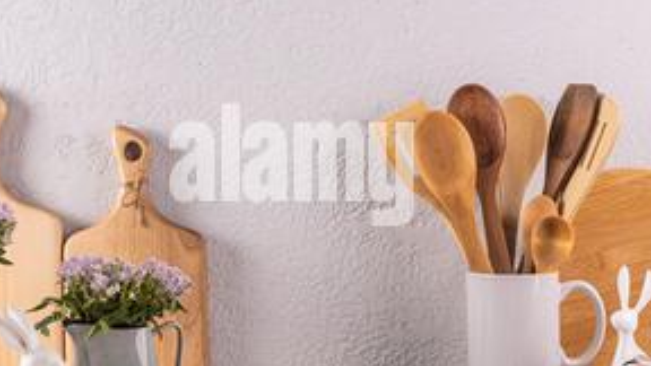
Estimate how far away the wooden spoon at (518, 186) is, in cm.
133.6
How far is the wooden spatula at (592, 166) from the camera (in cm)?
128.9
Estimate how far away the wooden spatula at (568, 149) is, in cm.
128.7
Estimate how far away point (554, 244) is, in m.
1.224
